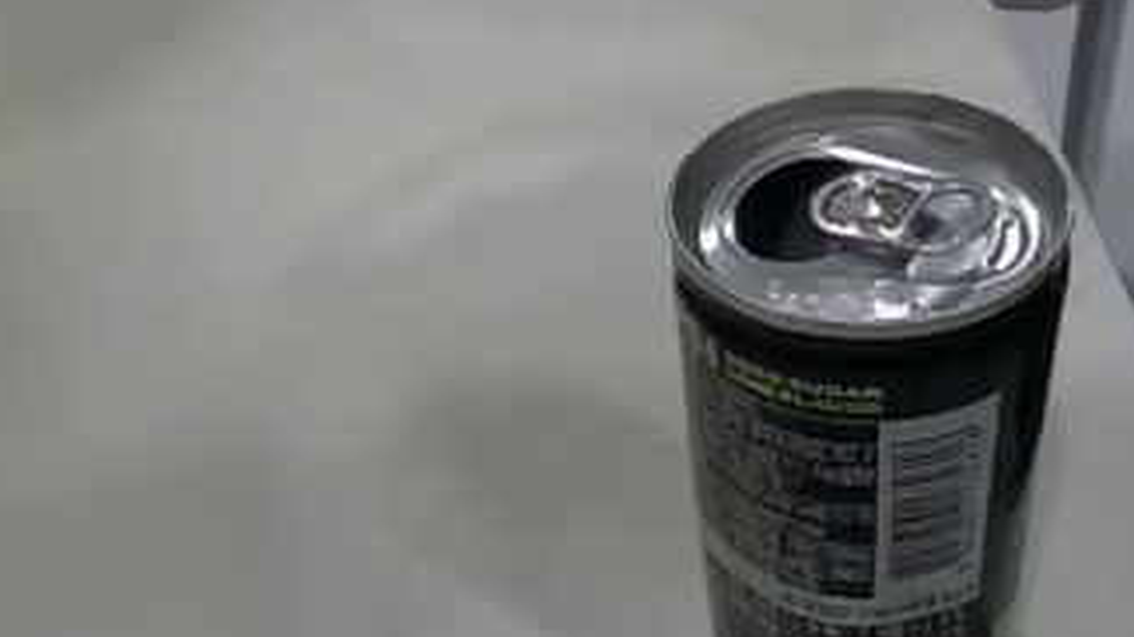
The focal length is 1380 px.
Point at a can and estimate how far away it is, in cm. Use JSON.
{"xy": [866, 337], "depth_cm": 16.1}
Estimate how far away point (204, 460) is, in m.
0.298
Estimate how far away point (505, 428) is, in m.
0.300
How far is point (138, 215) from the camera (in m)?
0.362
